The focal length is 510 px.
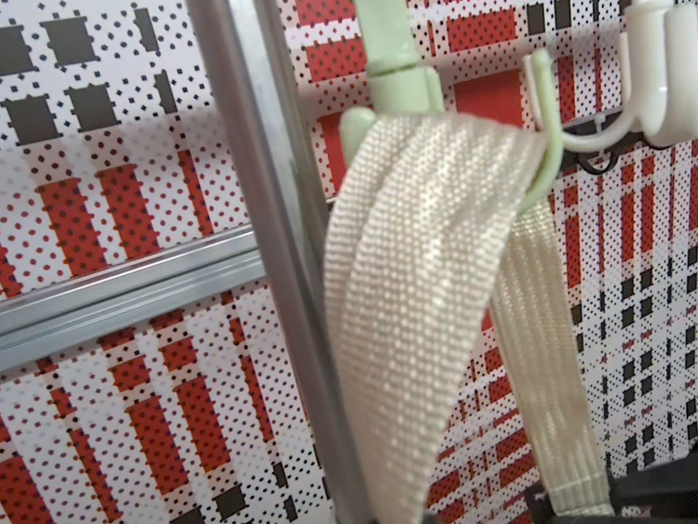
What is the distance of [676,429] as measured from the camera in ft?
2.108

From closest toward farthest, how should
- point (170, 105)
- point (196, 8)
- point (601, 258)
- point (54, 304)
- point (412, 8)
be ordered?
point (196, 8)
point (54, 304)
point (170, 105)
point (412, 8)
point (601, 258)

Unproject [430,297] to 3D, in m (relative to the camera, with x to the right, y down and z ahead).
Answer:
(0.013, 0.005, 0.077)

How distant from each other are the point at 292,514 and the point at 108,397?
0.177 meters

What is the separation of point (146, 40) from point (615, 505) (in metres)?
0.339

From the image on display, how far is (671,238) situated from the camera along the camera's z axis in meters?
0.556

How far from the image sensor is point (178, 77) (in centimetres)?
32.4

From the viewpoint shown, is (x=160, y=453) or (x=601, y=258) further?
(x=601, y=258)

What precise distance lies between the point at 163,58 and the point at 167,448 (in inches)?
9.55

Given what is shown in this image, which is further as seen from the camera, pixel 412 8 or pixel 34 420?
pixel 412 8

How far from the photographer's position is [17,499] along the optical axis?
0.341 metres

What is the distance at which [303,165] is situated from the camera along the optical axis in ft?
0.396

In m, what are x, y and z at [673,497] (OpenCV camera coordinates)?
(0.147, 0.100, 0.221)

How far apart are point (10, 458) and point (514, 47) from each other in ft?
1.464

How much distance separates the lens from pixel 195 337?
1.198 ft

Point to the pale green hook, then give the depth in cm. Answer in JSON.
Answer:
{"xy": [388, 78], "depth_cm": 13.3}

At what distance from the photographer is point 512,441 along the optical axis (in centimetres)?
52.8

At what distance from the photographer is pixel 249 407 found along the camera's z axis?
39.5 centimetres
